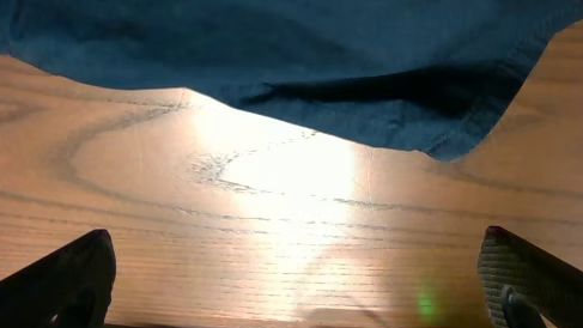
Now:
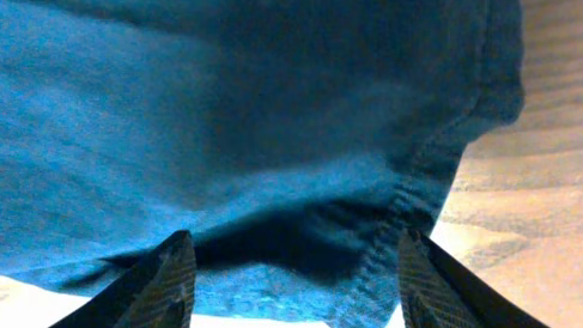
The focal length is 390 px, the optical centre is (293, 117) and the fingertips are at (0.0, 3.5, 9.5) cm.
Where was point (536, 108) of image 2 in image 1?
[577, 27]
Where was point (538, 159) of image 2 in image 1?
[566, 62]
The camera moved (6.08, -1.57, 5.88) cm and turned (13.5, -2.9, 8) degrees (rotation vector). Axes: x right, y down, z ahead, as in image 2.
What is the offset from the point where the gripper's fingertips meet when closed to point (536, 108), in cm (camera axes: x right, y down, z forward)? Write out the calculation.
Same point in image 1: (577, 27)
Lens distortion: small
Corrected for the turn = (577, 27) rotated by (-13.5, 2.9, -8) degrees = (588, 79)
Disparity in x = 588 - 536 = 52 px
Pixels from centre = 588 - 293 = 295 px
Depth = (focal length × move right - pixels from centre × move ahead) / disparity = (390 × 6.08 - 295 × 5.88) / 52 = (2371.2 - 1734.6) / 52 = 636.6 / 52 = 12.2 cm
Right of the camera = (x - centre x) × depth / focal length = (536 - 293) × 12.2 / 390 = 7.6 cm
Down from the camera = (y - centre y) × depth / focal length = (108 - 117) × 12.2 / 390 = -0.3 cm
From the fingertips = (right, down, depth) - fingertips = (7.6, -0.3, 12.2) - (0.0, 3.5, 9.5) = (7.6, -3.8, 2.7) cm
Would the fingertips close on that exact spot? no
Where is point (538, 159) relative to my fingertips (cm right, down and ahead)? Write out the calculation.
Same point in image 1: (566, 62)
Lens distortion: small
Corrected for the turn = (566, 62) rotated by (-13.5, 2.9, -8) degrees = (587, 114)
Disparity in x = 587 - 538 = 49 px
Pixels from centre = 587 - 293 = 294 px
Depth = (focal length × move right - pixels from centre × move ahead) / disparity = (390 × 6.08 - 294 × 5.88) / 49 = (2371.2 - 1728.72) / 49 = 642.48 / 49 = 13.1 cm
Right of the camera = (x - centre x) × depth / focal length = (538 - 293) × 13.1 / 390 = 8.2 cm
Down from the camera = (y - centre y) × depth / focal length = (159 - 117) × 13.1 / 390 = 1.4 cm
From the fingertips = (right, down, depth) - fingertips = (8.2, 1.4, 13.1) - (0.0, 3.5, 9.5) = (8.2, -2.1, 3.6) cm
Would the fingertips close on that exact spot? no
